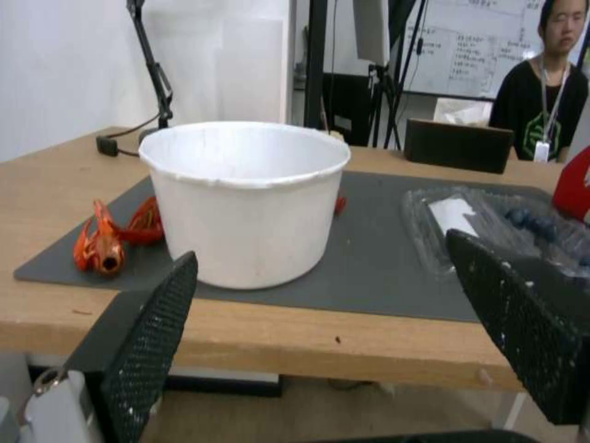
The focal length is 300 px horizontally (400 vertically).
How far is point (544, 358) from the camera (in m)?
0.07
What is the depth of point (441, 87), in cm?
245.5
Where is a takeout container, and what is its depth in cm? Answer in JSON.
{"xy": [246, 191], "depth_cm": 23.8}
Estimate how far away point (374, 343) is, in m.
0.24
